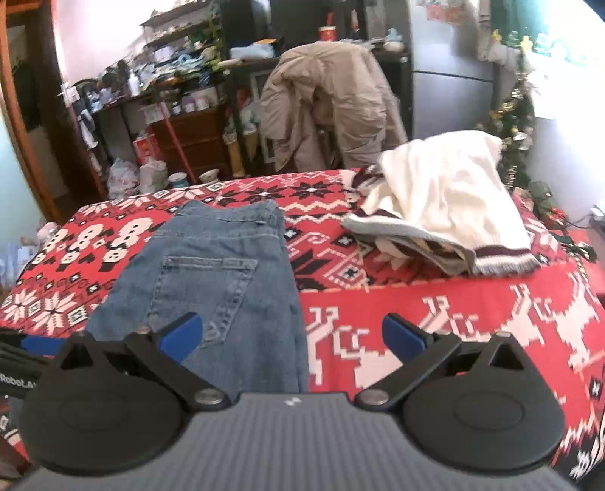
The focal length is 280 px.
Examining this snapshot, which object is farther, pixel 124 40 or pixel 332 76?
pixel 124 40

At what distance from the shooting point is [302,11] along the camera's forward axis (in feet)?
4.316

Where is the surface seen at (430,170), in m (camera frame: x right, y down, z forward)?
(0.186, -0.101, 0.334)

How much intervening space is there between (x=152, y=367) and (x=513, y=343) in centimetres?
10.6

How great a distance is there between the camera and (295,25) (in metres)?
1.386

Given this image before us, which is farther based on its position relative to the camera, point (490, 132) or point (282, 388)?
point (490, 132)

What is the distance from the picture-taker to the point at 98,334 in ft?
0.831

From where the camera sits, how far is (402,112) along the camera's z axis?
1.298 m

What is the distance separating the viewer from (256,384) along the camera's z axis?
203mm

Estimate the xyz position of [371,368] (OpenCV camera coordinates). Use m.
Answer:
(0.066, 0.101, 0.210)

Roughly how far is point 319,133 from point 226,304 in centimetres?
97.9

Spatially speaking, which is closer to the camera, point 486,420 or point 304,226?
point 486,420

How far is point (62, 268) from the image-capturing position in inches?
15.03

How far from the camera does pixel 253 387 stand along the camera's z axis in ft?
0.659

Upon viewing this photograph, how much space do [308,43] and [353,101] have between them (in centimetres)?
104.2

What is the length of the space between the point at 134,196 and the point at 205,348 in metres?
0.474

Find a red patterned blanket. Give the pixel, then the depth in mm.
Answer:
(435,302), 250 mm

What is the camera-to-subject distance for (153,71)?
1465 mm
